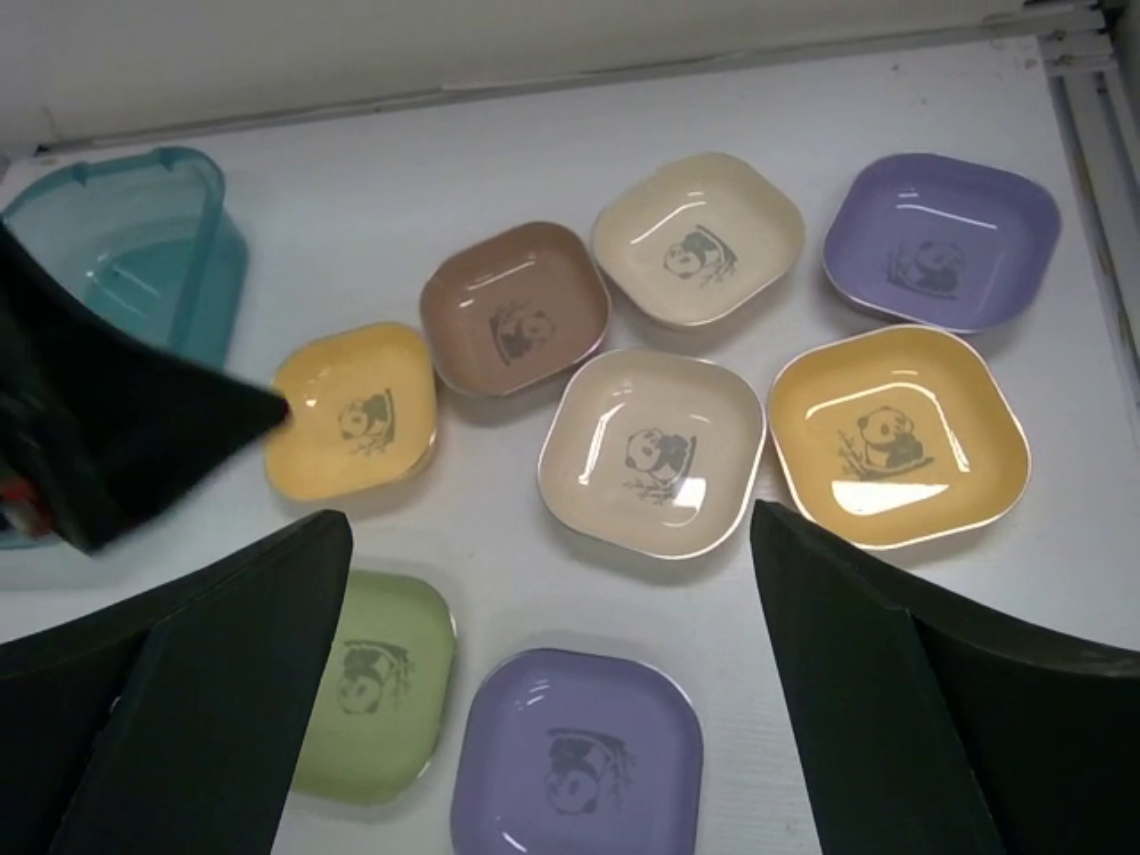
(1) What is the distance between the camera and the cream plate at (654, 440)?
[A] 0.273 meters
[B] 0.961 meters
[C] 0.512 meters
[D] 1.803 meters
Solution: [C]
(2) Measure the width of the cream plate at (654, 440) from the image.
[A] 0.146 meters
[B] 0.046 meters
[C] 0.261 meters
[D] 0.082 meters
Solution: [A]
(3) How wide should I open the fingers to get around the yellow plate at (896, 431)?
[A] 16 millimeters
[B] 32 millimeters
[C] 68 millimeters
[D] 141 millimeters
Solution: [D]
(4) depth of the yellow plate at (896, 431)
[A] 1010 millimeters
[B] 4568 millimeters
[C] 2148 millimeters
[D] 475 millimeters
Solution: [D]
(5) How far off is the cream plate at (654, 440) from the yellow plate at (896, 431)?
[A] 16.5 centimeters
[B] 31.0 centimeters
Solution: [A]
